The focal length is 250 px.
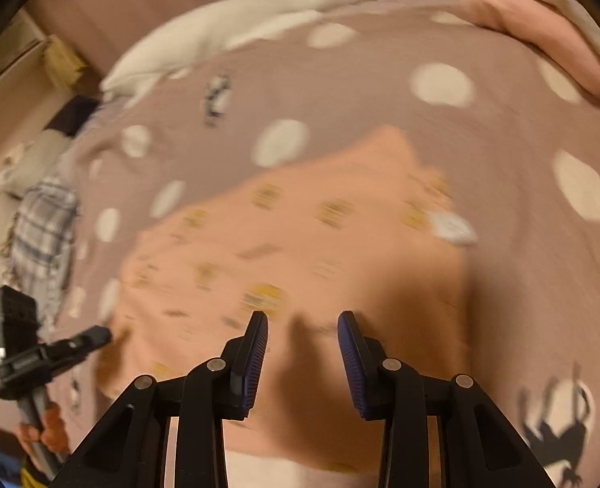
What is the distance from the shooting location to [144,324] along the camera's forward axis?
8.37 inches

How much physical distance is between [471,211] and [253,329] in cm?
15.2

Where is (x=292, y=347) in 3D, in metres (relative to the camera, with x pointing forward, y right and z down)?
(0.142, -0.004, 0.062)

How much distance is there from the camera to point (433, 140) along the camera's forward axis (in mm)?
182

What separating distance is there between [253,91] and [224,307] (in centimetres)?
28.8

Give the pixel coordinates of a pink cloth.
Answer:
(544, 38)

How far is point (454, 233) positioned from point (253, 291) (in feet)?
0.48

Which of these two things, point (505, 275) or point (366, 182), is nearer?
point (505, 275)

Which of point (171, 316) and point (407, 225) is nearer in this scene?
point (407, 225)

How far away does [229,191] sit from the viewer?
0.27 m

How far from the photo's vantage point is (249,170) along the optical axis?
0.28 m

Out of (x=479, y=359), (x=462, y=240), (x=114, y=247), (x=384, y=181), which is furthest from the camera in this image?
(x=114, y=247)

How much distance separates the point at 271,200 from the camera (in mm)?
219

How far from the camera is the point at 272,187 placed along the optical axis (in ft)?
0.74

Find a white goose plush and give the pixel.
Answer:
[229, 22]

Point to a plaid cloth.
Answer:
(44, 228)

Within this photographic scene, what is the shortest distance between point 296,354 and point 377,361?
0.07m

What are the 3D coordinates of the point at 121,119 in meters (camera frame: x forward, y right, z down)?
(0.380, -0.377, -0.269)

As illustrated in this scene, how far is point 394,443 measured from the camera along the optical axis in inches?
1.69

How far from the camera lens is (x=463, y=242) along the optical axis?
0.13m
